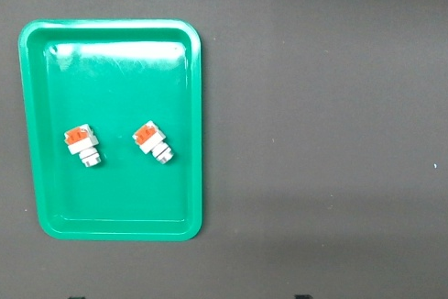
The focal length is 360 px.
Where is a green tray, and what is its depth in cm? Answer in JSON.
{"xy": [113, 75], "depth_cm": 54.1}
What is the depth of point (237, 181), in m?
0.576
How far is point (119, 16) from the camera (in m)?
0.521
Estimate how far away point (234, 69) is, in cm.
53.5
